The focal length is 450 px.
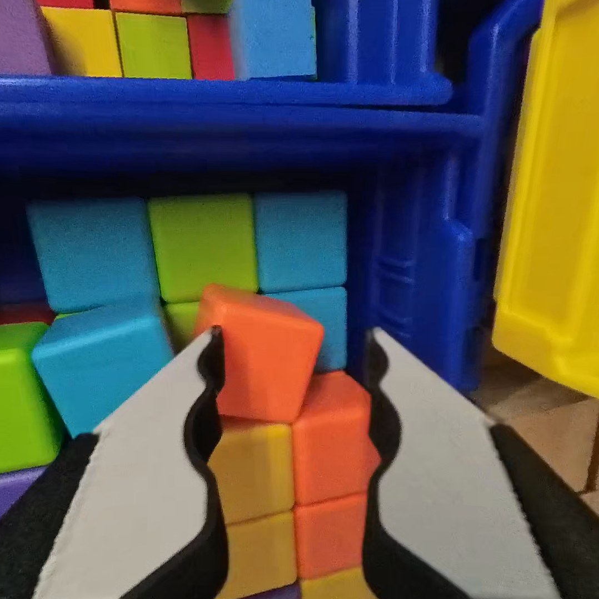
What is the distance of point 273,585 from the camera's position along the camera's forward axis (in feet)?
0.595

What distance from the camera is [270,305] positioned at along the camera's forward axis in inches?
6.81

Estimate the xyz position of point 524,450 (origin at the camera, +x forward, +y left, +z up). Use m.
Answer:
(0.085, -0.045, -0.031)

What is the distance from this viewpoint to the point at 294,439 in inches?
6.77

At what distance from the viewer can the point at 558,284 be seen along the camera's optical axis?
11.8cm

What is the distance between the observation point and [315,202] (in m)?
0.200

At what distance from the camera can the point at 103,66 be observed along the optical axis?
0.182 m

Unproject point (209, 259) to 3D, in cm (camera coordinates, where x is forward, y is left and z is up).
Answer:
(19.1, 3.7, 1.4)

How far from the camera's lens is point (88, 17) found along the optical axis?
0.178m

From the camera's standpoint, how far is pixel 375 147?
0.546 feet

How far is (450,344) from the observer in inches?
6.56

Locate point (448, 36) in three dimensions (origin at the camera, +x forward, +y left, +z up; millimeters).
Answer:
(178, -53, 89)
